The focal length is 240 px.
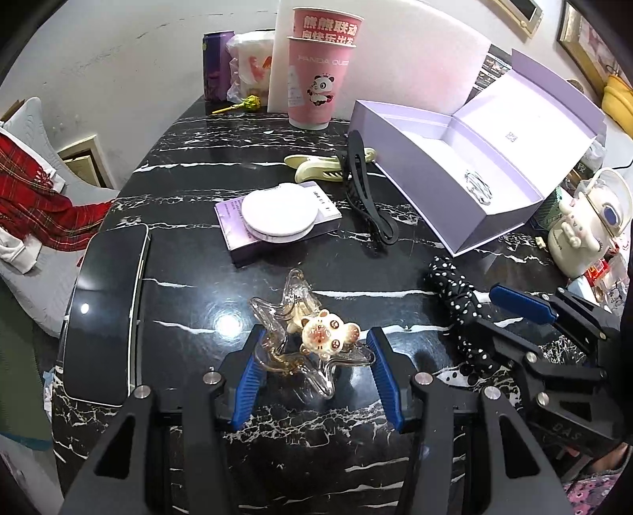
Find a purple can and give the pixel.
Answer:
[215,65]

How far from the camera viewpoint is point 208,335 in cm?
13.5

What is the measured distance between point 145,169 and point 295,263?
0.726ft

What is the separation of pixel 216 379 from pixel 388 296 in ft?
0.43

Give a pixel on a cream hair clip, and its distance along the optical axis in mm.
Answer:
[321,167], 226 mm

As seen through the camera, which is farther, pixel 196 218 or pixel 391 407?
pixel 196 218

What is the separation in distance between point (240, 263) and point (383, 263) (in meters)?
0.11

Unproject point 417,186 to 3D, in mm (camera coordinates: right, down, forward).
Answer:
(104, -73, 228)

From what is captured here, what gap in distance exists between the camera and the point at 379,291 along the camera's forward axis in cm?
17.3

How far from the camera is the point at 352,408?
0.401ft

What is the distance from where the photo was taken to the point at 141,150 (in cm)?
55.6

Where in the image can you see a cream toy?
(582, 234)

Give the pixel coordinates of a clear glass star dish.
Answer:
[301,345]

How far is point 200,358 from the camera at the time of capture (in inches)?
4.96

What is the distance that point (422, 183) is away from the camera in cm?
22.0

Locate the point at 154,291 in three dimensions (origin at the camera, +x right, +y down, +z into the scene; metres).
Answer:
(-0.115, 0.023, 0.144)

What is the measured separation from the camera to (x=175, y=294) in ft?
0.48

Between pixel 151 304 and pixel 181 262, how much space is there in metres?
0.04

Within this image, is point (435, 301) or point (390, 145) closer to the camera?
point (435, 301)

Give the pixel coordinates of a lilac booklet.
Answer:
(231, 223)

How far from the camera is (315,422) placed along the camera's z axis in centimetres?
11.5

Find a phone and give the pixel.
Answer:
(105, 308)

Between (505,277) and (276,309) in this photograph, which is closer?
(276,309)
